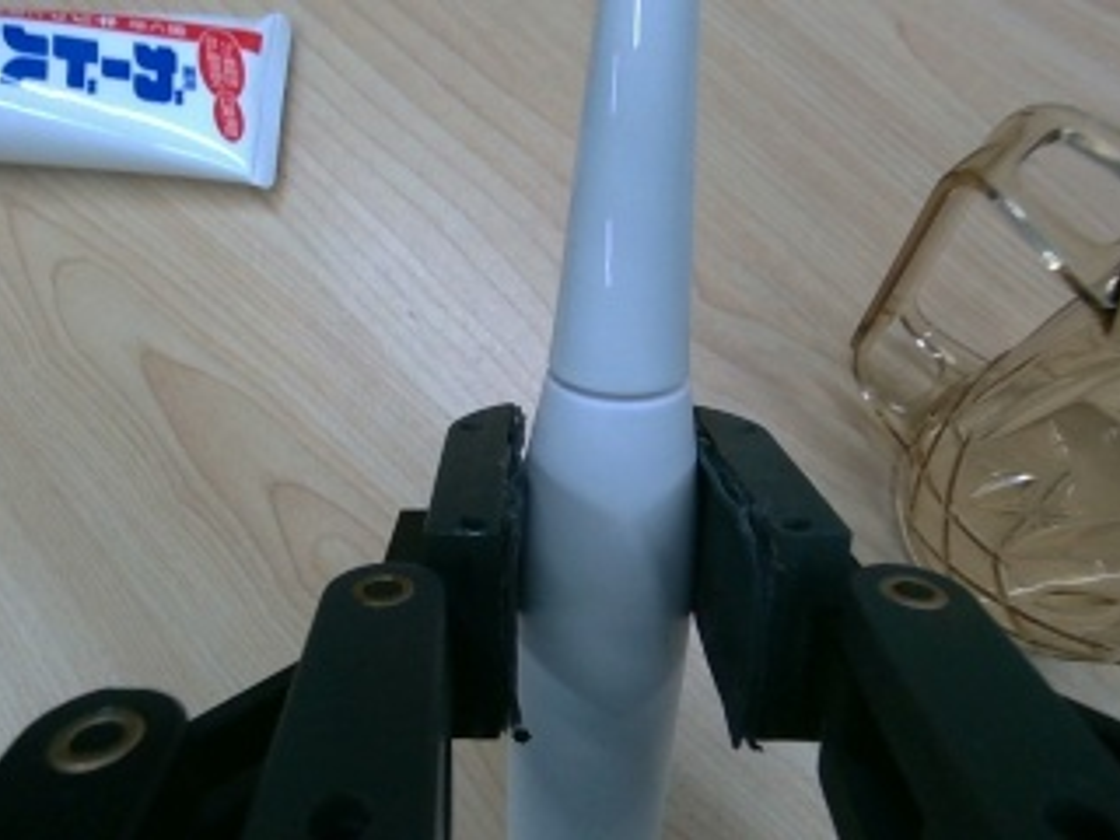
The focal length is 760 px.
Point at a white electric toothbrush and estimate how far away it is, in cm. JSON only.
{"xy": [610, 463], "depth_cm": 8.5}
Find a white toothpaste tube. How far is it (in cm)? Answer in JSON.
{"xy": [47, 89], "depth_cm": 21.0}
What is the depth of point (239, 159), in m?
0.217
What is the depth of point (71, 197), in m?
0.231
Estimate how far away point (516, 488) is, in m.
0.089
